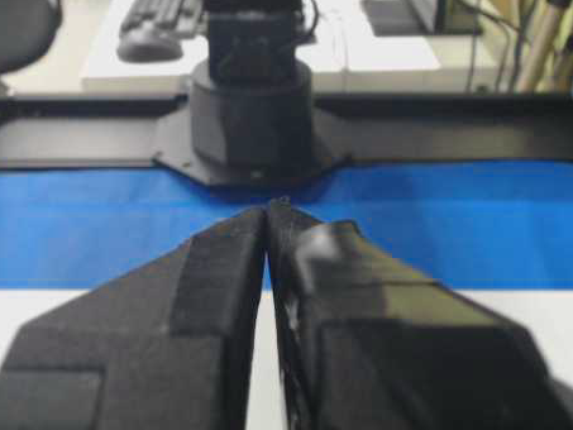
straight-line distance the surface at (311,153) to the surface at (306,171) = 3 centimeters
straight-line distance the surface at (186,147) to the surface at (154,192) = 6 centimeters
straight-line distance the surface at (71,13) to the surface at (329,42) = 242 centimeters
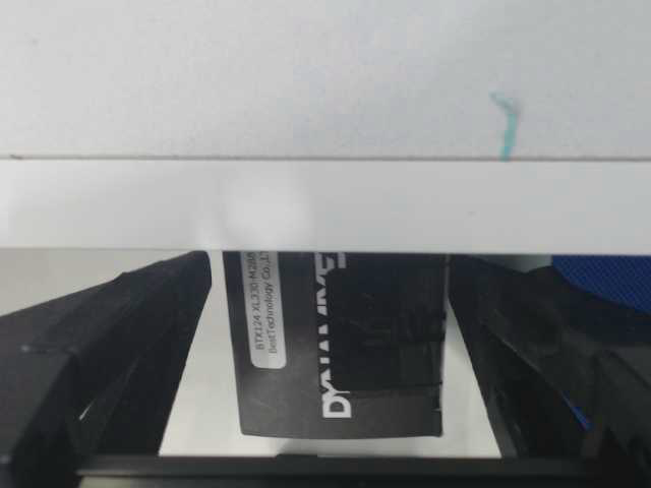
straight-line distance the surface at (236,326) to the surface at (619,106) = 9 centimeters
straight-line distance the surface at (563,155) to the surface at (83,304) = 8 centimeters
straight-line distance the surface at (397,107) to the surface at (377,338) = 6 centimeters
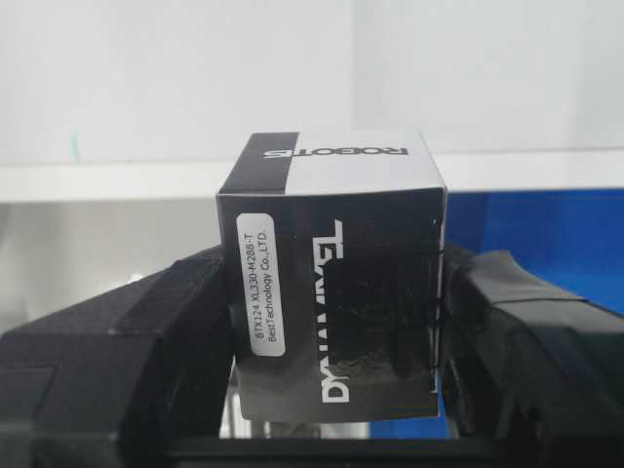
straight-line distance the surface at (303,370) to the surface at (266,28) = 15 centimeters
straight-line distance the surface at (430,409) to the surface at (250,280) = 5 centimeters
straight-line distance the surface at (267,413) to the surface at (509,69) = 16 centimeters
